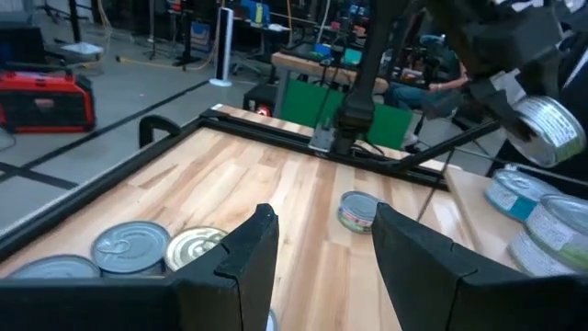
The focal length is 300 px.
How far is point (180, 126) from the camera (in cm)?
69.4
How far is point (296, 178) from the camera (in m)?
0.64
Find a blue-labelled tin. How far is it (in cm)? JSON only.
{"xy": [130, 246], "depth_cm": 36.1}
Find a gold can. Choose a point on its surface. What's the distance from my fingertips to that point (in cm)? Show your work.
Where the fingertips would meet: at (324, 220), depth ≈ 11.0 cm
Gold can: at (197, 239), depth ≈ 38.0 cm
Forward = object depth - fingertip depth = 38.0 - 11.0 = 27.0 cm
Right of the fingertips ≈ -13.8 cm
Down from the fingertips ≈ 7.2 cm
Distance = sqrt(forward^2 + right^2 + down^2) = sqrt(27.0^2 + (-13.8)^2 + 7.2^2) = 31.2 cm
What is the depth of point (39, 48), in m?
2.70
